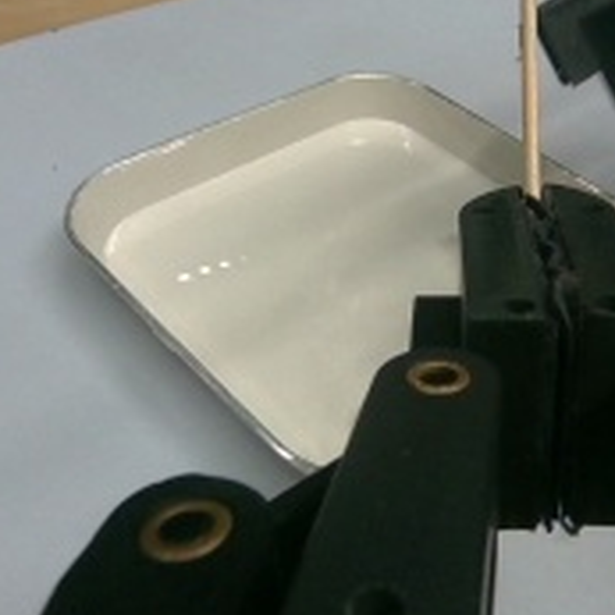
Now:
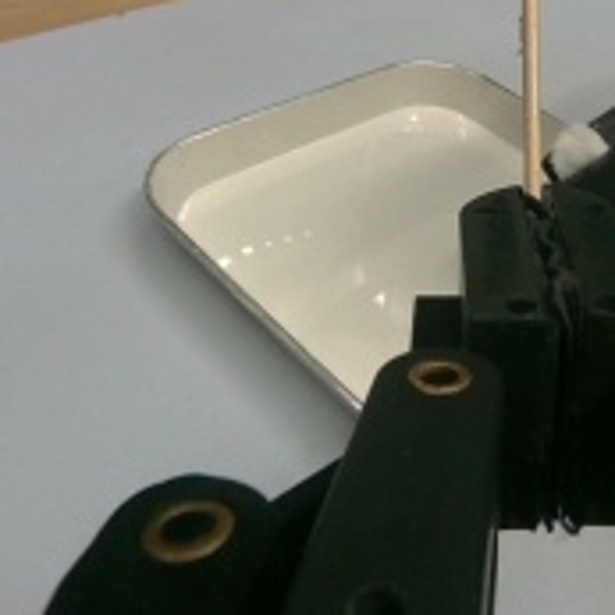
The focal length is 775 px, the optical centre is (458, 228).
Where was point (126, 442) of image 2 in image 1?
[37, 497]
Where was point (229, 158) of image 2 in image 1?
[159, 183]
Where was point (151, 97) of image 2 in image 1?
[82, 119]
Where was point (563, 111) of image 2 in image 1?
[514, 121]
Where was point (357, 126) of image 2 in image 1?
[297, 143]
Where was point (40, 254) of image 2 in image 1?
out of view
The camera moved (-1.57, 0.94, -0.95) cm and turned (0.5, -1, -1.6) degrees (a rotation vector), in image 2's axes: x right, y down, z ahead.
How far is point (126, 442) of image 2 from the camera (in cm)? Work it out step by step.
Same point in image 1: (37, 497)
Lens distortion: small
With the camera's turn undone = (37, 497) rotated by (-0.5, 1, 1.6) degrees = (46, 490)
Disparity in x = 46 - 126 = -80 px
Pixels from centre = 46 - 458 = -412 px
Depth = (focal length * move right - pixels from centre * move ahead) / disparity = (775 * (-1.57) - (-412) * (-0.95)) / (-80) = (-1216.75 - 391.4) / (-80) = -1608.15 / (-80) = 20.1 cm
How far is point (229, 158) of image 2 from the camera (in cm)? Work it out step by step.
Same point in image 1: (159, 183)
Lens distortion: small
With the camera's turn undone = (159, 183) rotated by (-0.5, 1, 1.6) degrees = (176, 182)
Disparity in x = 176 - 229 = -53 px
Pixels from centre = 176 - 458 = -282 px
Depth = (focal length * move right - pixels from centre * move ahead) / disparity = (775 * (-1.57) - (-282) * (-0.95)) / (-53) = (-1216.75 - 267.9) / (-53) = -1484.65 / (-53) = 28.0 cm
